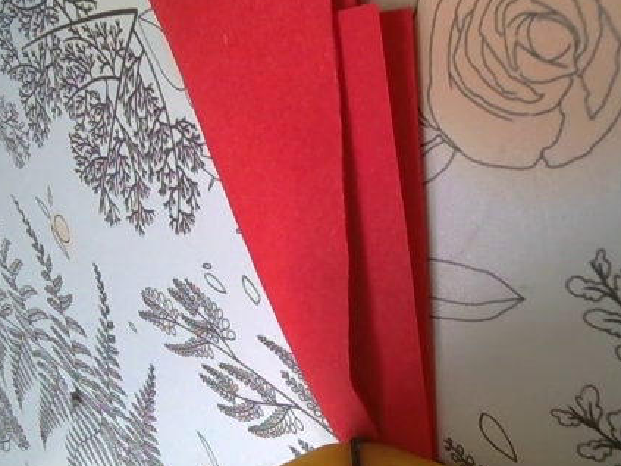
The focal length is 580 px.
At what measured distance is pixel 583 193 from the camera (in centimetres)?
5.7

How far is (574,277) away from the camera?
6.0cm

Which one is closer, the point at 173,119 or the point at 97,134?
the point at 173,119

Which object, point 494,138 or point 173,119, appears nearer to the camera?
point 494,138

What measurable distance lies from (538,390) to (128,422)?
12.1cm

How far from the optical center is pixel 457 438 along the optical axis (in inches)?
3.05

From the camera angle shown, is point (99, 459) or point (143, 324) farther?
point (99, 459)

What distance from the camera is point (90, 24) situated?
11.4 cm

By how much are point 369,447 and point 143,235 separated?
0.215 feet

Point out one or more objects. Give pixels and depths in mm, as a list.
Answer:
- paper (273, 75): 81 mm

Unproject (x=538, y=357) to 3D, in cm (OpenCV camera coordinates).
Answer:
(2.7, 1.5, 6.6)

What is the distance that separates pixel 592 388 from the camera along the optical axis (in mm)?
62

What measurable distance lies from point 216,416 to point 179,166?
0.053 metres

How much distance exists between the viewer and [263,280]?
0.311ft

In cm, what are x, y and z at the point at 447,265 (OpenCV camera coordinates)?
(1.7, 0.4, 7.1)

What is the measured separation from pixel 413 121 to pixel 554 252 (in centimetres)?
2.2

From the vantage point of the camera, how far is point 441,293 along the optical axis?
0.240 feet

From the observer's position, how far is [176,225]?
112mm
